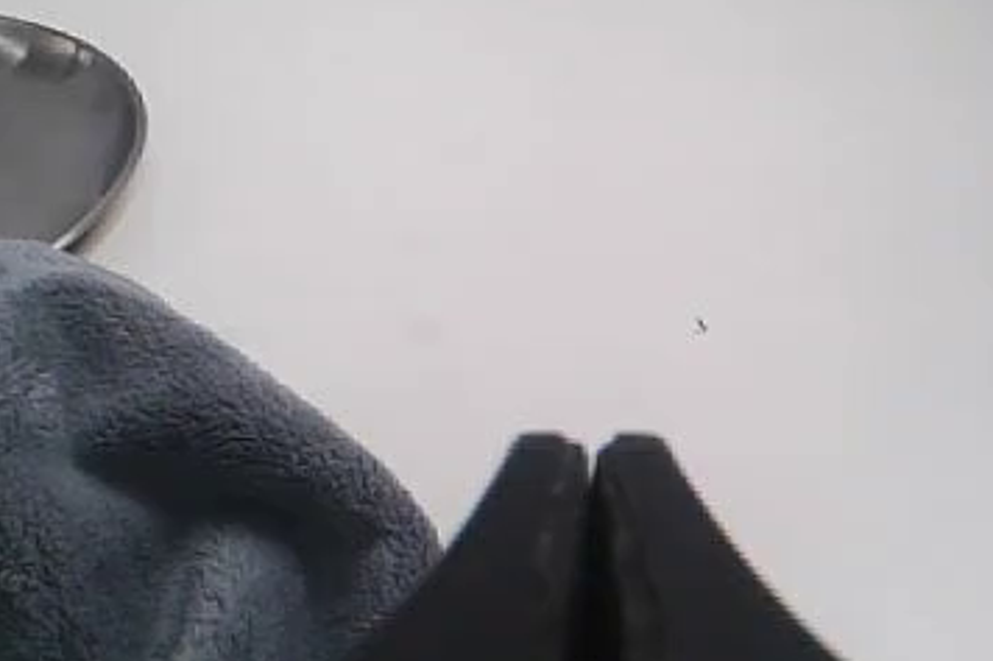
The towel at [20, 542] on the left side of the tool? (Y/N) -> Y
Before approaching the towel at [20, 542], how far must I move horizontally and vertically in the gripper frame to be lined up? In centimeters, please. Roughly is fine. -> left: 11 centimeters; down: 8 centimeters
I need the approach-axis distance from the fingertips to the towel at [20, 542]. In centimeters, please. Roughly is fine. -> 13 centimeters
